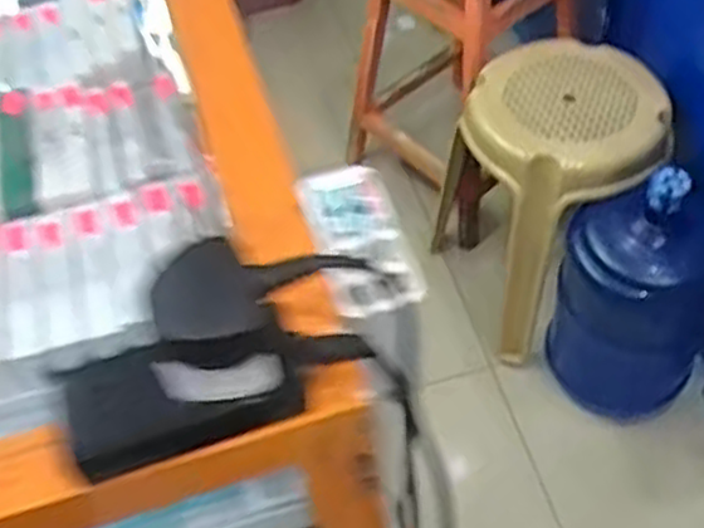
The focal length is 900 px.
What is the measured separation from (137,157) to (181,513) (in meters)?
0.25

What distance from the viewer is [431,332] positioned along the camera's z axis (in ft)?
6.67

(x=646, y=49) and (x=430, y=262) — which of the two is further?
(x=430, y=262)

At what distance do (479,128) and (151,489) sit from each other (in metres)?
1.17

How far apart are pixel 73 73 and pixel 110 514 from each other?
368mm

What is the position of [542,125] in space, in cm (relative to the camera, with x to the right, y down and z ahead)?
(30.8, -22.4, 144.4)

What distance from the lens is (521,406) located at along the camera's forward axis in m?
1.69

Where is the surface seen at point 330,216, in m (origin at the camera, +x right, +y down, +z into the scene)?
(-0.011, -0.023, 0.438)

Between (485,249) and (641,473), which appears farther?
(485,249)

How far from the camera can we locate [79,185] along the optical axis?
1.893ft

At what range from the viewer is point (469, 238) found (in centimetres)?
187.5

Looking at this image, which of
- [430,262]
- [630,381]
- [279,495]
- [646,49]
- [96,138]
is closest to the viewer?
[279,495]

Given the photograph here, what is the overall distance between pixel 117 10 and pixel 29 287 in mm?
269

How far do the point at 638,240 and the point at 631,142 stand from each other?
0.16 meters

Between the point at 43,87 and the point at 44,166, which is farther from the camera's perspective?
the point at 43,87

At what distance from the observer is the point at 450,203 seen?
178.2cm

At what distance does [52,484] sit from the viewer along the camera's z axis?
1.187ft

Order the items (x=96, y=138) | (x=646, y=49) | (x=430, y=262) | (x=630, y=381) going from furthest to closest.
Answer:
(x=430, y=262) > (x=646, y=49) > (x=630, y=381) > (x=96, y=138)

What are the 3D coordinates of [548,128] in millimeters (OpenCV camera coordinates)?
(317, -217, 1440)

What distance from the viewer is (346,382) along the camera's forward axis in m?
0.38

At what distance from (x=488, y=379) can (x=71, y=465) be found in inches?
55.04

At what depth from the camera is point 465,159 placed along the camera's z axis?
1.70 meters

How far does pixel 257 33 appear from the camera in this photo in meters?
2.48
